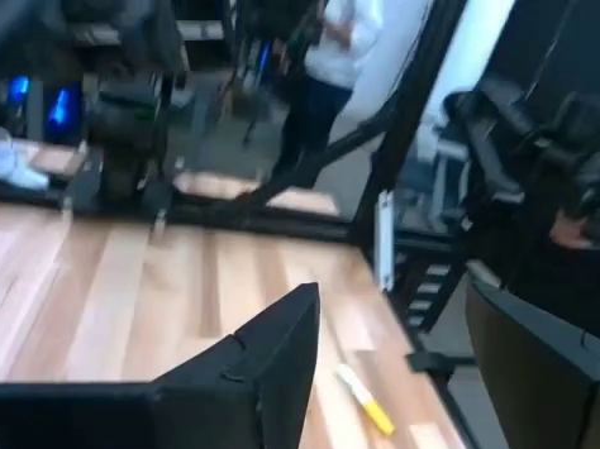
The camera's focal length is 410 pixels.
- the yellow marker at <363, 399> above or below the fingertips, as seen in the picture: below
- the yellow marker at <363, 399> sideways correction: left by 0.7 cm
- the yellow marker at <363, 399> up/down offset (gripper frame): down by 24.3 cm
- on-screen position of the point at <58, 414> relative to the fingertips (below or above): below
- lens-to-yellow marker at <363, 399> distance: 41.0 cm
